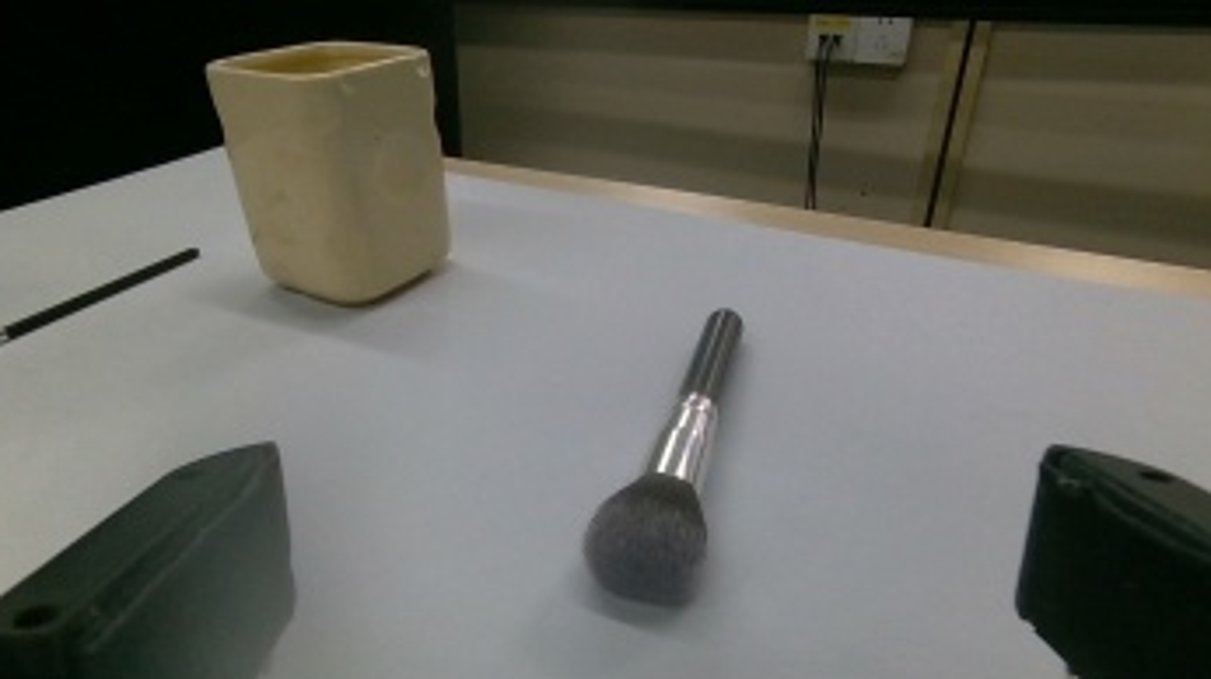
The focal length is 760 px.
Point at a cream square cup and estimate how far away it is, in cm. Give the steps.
Location: (330, 166)
Edge pixels: (234, 185), (443, 160)
Apparent size = sqrt((443 - 234)^2 + (185 - 160)^2) = 210 px
True size ≈ 10.0 cm
Depth = focal length * true size / apparent size = 760 * 10.0 / 210 = 36.2 cm
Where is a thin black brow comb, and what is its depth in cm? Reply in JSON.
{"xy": [29, 323], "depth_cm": 37.4}
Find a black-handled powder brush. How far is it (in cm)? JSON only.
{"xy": [673, 467], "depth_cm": 23.5}
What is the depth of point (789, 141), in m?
1.438
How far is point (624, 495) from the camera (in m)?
0.215
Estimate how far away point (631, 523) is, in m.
0.206
